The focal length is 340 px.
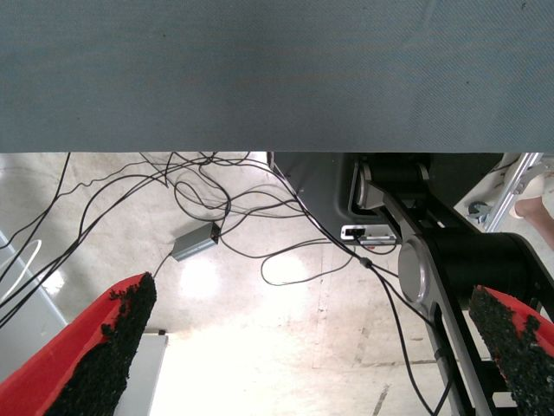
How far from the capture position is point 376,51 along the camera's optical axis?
16.7cm

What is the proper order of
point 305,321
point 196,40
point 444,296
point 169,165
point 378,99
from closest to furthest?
point 196,40, point 378,99, point 444,296, point 169,165, point 305,321

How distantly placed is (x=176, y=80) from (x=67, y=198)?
139.8 centimetres

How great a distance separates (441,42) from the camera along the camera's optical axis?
16.6 centimetres

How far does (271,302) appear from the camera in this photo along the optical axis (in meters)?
1.82

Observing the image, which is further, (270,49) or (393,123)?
(393,123)

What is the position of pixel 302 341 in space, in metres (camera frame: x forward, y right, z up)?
(2.099, 0.123, -0.811)

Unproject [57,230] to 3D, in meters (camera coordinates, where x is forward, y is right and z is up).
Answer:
(1.427, -0.965, -0.081)

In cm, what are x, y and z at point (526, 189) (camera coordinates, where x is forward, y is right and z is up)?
(121.4, 88.9, 8.0)

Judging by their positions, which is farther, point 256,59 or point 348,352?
point 348,352

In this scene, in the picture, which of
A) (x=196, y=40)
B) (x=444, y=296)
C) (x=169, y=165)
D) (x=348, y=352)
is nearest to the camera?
(x=196, y=40)

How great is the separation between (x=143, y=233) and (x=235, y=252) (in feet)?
1.34

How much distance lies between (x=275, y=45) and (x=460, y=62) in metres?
0.10

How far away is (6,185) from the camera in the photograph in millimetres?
1273

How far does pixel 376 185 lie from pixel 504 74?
63.5cm

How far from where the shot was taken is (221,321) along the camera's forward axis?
1931 mm

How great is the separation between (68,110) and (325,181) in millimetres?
764

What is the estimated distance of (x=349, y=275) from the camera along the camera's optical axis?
1.68 meters

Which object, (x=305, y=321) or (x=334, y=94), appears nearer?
(x=334, y=94)

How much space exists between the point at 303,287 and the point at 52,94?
1644 mm

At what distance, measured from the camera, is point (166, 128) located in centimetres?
18.8

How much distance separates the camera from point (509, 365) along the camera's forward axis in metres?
0.08

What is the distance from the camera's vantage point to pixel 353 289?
1768 mm
